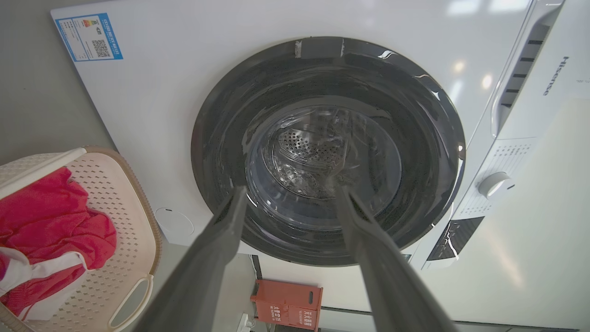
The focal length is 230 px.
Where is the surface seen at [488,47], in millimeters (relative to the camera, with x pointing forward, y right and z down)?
(272, 248, -143)

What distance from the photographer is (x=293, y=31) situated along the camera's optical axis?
0.291m

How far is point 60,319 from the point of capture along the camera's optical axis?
33.3cm

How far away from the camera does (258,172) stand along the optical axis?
46.8 centimetres

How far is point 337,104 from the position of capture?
13.61 inches

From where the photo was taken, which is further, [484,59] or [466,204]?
[466,204]

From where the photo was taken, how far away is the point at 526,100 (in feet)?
1.006

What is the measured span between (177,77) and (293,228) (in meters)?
0.386

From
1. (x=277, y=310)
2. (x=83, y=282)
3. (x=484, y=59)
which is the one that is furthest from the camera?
(x=277, y=310)

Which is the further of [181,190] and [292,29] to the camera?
[181,190]

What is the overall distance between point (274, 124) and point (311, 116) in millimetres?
67

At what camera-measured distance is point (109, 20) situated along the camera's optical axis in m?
0.311

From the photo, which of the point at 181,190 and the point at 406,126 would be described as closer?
the point at 406,126

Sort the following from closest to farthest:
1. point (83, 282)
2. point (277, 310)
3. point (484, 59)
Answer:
point (484, 59)
point (83, 282)
point (277, 310)

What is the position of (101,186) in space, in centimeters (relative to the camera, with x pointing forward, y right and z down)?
(37.4, -33.2, 4.6)

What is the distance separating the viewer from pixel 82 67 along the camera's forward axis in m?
0.357

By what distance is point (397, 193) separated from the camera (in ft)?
1.391

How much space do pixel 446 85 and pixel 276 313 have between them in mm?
1659

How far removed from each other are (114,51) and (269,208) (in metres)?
0.400

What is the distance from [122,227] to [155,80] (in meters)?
0.285

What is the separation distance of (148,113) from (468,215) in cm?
66.3

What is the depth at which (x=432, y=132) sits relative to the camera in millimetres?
328

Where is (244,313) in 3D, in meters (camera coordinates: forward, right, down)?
(1.265, -0.287, 0.885)
